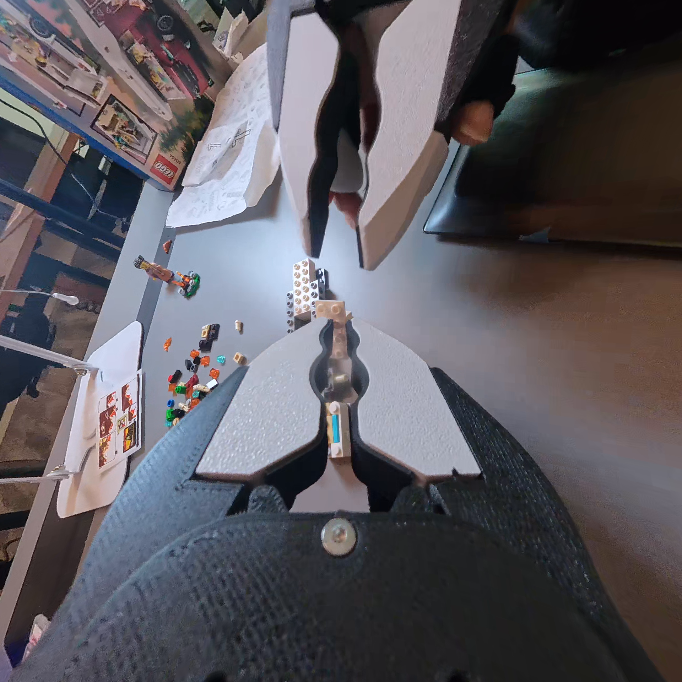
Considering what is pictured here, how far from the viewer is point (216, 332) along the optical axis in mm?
294

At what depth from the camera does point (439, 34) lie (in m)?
0.093

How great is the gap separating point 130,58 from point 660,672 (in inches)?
26.81

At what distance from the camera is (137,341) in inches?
14.81

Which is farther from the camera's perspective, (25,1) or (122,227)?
(122,227)

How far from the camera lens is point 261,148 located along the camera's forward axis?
1.001 ft

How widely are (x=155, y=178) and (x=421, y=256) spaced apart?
1.515ft

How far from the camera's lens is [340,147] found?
145 millimetres

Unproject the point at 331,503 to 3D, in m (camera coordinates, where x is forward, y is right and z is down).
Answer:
(0.181, -0.006, 0.103)

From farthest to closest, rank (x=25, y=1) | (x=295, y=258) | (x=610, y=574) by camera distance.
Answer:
(x=25, y=1) > (x=295, y=258) > (x=610, y=574)

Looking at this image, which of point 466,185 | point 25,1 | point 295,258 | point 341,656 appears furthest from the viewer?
point 25,1

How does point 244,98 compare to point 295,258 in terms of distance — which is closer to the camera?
point 295,258

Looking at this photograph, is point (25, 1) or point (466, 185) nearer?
point (466, 185)

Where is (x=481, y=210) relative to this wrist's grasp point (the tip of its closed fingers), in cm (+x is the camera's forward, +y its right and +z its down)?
(2.4, 8.3, -6.8)

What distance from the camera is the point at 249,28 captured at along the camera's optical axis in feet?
1.595

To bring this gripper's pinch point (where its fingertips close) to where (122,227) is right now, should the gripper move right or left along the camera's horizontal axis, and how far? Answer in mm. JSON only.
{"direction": "left", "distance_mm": 1413}

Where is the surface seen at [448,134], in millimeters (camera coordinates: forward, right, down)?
(104, 39, -75)

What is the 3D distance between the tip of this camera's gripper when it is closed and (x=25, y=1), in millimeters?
517

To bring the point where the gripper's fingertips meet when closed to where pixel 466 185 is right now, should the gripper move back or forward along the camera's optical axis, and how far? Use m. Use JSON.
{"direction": "forward", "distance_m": 0.031}

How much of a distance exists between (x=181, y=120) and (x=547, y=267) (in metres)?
0.542

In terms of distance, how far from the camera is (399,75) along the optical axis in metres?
0.101

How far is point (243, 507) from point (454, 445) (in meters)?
0.051

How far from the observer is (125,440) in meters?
0.322

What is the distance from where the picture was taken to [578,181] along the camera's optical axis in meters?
0.144

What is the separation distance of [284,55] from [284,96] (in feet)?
0.049

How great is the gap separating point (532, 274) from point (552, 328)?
32 millimetres

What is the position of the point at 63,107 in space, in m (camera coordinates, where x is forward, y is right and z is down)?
(0.352, -0.342, -0.287)
